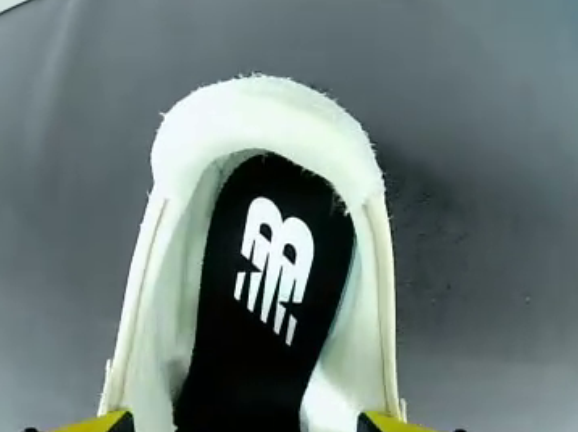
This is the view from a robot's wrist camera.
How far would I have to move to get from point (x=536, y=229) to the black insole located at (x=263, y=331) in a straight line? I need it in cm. Approximately 17.8 centimeters.
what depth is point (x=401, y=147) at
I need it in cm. I'd say 17.0 centimeters.
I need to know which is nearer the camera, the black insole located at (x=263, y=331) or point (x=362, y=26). Closer: the black insole located at (x=263, y=331)
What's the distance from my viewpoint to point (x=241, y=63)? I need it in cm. It's 16.6 centimeters away.
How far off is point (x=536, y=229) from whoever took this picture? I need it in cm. Approximately 17.3 centimeters.
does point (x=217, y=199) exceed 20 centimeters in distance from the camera no
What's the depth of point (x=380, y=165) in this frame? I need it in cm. 17.1 centimeters.
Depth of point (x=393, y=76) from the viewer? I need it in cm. Roughly 16.7 centimeters.
